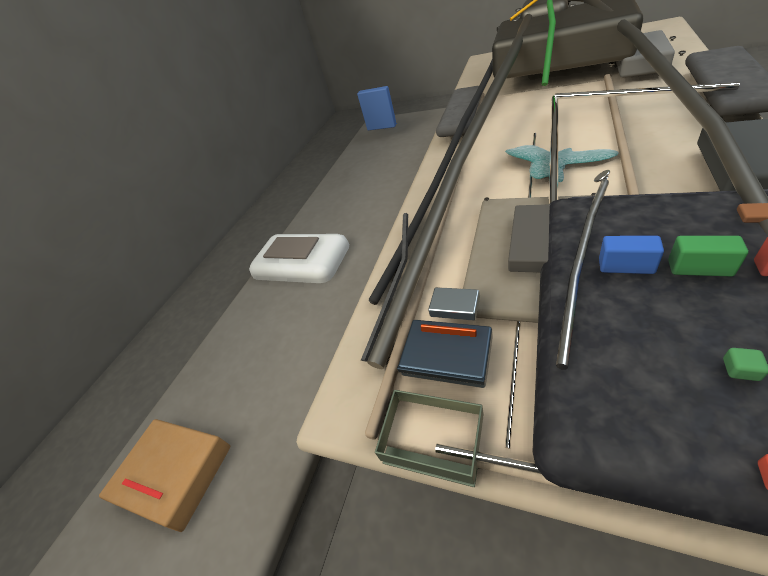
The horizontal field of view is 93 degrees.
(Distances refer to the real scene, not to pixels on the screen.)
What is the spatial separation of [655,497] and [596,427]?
13.0 cm

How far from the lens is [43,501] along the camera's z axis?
1554mm

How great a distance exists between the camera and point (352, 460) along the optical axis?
916 mm

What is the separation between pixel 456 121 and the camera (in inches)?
73.96

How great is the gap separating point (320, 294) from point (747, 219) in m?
1.603

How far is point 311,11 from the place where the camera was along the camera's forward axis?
347.5 centimetres

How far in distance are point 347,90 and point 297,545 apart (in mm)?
4057

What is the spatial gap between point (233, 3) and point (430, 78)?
1815mm

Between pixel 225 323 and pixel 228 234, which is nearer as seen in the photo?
pixel 225 323

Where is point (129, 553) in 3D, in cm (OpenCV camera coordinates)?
(-86.1, 89.8, 122.5)

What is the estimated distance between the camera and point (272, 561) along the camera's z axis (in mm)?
1128

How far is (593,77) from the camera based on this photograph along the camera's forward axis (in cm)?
206.6

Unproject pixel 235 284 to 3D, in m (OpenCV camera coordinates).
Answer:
(-0.943, -0.022, 2.301)

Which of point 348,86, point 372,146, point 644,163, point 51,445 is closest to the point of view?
point 644,163

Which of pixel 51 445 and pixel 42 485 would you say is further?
pixel 51 445

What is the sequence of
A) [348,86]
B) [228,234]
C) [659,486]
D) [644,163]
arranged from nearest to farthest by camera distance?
[659,486]
[644,163]
[228,234]
[348,86]

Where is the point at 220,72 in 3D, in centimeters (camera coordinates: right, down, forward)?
(-119.9, -158.0, 265.6)

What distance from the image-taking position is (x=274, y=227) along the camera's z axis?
267.4 cm

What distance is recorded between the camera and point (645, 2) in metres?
2.751

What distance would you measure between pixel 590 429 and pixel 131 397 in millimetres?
2061

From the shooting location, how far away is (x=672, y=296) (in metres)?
0.838

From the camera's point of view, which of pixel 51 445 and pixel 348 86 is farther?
pixel 348 86

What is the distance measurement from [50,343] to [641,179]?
2749 millimetres
